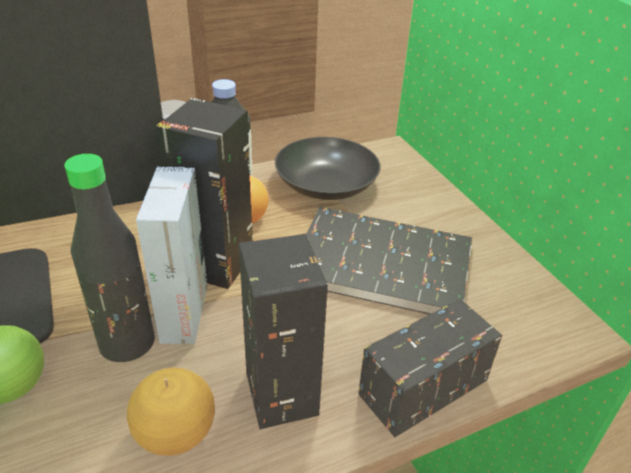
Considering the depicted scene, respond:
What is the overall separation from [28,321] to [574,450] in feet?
2.396

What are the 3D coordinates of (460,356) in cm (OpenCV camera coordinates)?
(14.1, 11.6, 56.8)

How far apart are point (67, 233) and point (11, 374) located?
0.931 ft

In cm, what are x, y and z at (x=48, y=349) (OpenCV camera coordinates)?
(-29.0, 12.3, 65.6)

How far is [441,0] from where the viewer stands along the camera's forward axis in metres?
0.860

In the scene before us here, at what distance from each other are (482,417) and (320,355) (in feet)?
0.643

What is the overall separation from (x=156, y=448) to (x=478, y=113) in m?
0.610

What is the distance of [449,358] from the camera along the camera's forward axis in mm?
565

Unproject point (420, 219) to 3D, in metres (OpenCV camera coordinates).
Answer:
(0.155, -0.026, 0.866)

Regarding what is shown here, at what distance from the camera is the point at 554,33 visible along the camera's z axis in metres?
0.681

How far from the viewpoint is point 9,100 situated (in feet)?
1.876

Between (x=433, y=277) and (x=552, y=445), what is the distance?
0.350m

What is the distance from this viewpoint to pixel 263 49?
7.984 ft

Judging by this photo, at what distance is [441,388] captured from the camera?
578 mm

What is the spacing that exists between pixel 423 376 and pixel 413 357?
0.024 m

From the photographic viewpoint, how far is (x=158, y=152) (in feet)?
2.166

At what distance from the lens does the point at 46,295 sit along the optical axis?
2.313ft

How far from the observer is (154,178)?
0.611 meters
